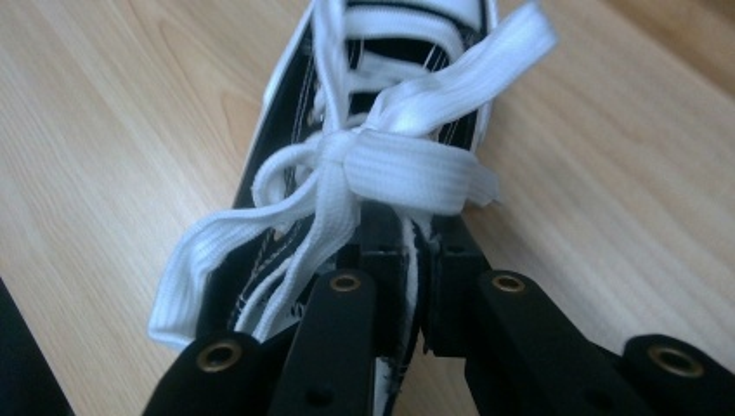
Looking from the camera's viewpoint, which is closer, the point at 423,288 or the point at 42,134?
the point at 423,288

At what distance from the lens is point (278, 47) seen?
0.19m

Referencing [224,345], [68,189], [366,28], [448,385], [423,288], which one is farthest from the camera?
[68,189]

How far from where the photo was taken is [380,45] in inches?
4.49

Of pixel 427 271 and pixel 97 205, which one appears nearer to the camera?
pixel 427 271

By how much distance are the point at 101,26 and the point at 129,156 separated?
8.1cm

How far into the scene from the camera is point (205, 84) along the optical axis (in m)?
0.19

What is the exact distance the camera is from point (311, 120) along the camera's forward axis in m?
0.12

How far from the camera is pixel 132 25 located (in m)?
0.20

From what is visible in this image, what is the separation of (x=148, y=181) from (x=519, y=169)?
17.0cm

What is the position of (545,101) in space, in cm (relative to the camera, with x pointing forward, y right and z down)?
(17.4, 8.3, -4.9)

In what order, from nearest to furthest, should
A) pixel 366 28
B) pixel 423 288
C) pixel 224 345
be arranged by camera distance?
1. pixel 224 345
2. pixel 423 288
3. pixel 366 28

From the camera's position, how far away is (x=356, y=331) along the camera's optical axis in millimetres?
60

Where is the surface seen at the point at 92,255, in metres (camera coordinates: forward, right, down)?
(0.167, -0.122, 0.021)

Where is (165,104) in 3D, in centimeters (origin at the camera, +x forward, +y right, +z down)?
(18.5, -9.9, -5.1)

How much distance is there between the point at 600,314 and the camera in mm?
149

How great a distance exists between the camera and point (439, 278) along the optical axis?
7.8 cm

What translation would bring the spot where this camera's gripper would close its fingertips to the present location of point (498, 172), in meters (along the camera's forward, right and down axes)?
(0.054, 0.049, -0.022)

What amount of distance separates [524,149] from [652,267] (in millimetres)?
70

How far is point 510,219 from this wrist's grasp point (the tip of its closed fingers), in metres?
0.07

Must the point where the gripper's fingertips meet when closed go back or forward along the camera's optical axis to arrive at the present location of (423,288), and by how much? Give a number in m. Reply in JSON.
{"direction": "back", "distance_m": 0.028}

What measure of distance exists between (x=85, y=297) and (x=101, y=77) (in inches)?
4.36

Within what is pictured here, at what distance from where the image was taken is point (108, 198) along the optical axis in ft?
0.57

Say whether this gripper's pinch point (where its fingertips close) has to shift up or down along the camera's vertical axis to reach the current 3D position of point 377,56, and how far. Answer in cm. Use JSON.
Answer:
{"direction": "up", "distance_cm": 5.3}

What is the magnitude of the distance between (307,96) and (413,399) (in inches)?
4.61

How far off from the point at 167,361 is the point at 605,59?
239mm

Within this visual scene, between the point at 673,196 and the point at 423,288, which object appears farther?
the point at 673,196
